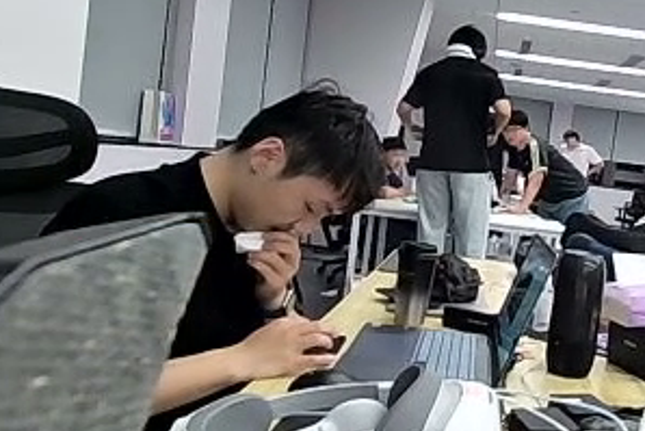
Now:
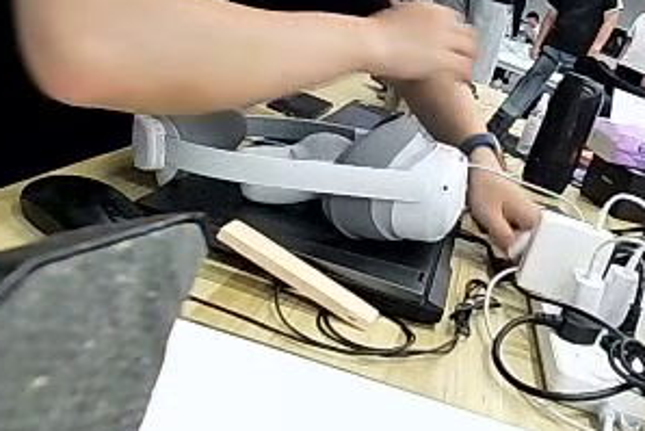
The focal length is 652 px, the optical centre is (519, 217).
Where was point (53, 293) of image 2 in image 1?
on the gripper
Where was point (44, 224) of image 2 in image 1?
out of view
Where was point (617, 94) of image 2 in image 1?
[617, 257]
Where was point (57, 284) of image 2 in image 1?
on the gripper
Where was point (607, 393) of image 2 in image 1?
out of view
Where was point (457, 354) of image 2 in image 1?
out of view
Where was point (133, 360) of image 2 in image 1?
on the gripper
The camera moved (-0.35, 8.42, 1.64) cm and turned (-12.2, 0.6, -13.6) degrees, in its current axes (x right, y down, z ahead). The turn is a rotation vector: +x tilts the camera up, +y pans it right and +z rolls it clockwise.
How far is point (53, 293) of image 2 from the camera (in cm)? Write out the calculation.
Match in image 1: it moves with the camera, so can't triangulate
Depth by eye ≈ 6.3 cm
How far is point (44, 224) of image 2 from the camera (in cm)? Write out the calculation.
Match in image 1: out of view, so can't triangulate
Depth by eye ≈ 45.6 cm
